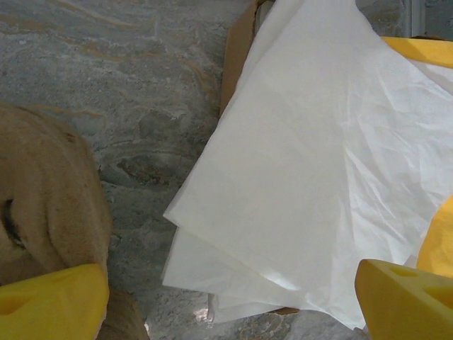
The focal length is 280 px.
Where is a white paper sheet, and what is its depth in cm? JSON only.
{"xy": [323, 173], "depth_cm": 21.0}
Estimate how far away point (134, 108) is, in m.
0.209
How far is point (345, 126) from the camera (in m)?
0.211
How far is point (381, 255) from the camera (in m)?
0.231
